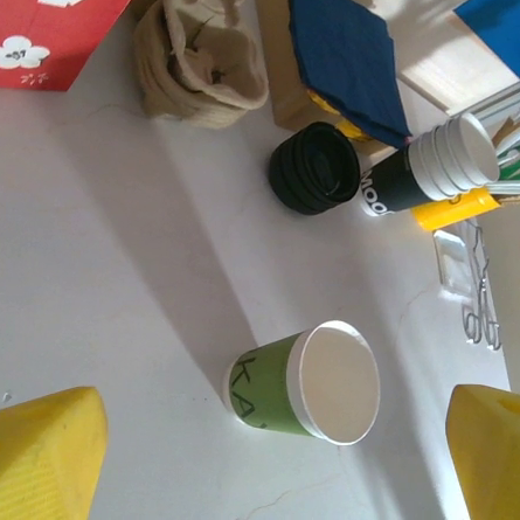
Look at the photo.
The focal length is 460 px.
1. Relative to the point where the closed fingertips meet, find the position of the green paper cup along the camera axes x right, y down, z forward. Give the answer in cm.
(1.7, 5.6, 22.2)
